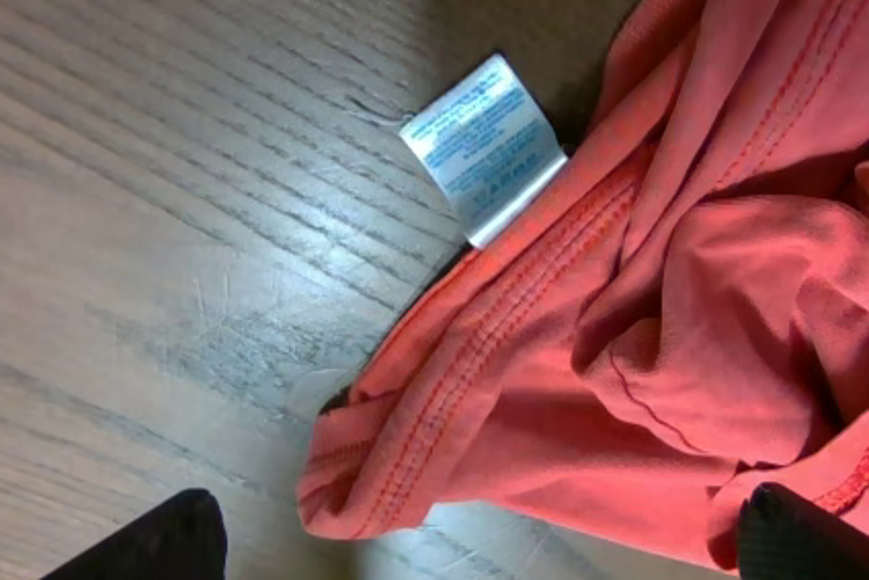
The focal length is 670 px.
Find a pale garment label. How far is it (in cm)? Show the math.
Location: (484, 142)
Edges: (446, 94), (526, 204)
Apparent size = √((526 − 446)² + (204 − 94)²) = 136 px
Real size ≈ 3.4 cm
Depth = focal length × real size / apparent size = 670 × 3.4 / 136 = 16.8 cm
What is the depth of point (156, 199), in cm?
17.7
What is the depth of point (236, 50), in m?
0.16
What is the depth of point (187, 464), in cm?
21.3
